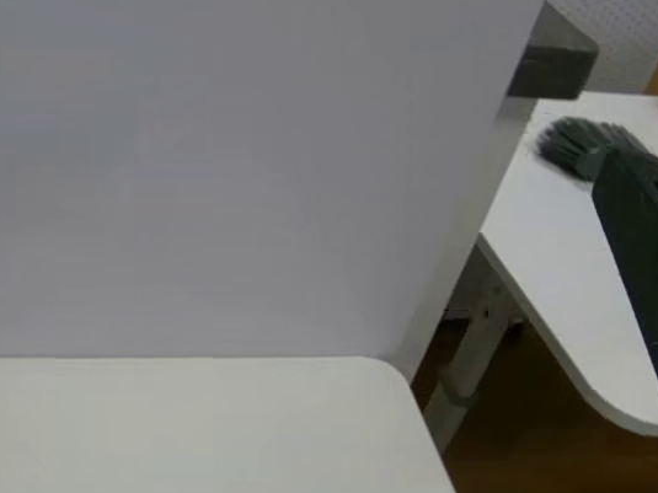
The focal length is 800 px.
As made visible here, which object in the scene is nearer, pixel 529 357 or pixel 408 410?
pixel 408 410

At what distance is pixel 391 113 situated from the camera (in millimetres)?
524

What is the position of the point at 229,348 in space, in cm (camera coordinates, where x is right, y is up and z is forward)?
(-8.0, -8.0, 63.1)

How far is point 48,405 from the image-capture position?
1.859 ft

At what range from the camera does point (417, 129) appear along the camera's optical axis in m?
0.54

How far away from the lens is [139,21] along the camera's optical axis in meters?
0.44

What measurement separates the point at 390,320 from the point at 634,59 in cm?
125.6

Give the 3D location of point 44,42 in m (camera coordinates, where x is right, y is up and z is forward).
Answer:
(-0.161, 0.116, 0.430)

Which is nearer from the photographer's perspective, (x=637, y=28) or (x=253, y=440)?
(x=253, y=440)

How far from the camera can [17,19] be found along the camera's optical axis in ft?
1.37

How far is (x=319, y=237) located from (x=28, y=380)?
241 millimetres

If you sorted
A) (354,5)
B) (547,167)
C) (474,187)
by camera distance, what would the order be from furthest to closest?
(547,167) → (474,187) → (354,5)

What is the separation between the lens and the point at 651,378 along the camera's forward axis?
78.0 centimetres

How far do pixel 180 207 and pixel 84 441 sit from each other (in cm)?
18.1

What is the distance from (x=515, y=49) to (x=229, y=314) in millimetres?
275

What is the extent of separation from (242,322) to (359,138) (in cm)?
17.7

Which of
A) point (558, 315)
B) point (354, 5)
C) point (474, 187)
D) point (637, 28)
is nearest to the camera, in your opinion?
point (354, 5)

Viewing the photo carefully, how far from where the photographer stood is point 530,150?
3.515 ft

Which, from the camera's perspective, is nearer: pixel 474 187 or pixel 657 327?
pixel 657 327

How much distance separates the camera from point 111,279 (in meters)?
0.56

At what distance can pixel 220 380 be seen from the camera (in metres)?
0.63

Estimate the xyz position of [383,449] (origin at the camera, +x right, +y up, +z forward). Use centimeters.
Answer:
(3.8, -15.3, 62.3)

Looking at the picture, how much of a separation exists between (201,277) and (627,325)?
462mm
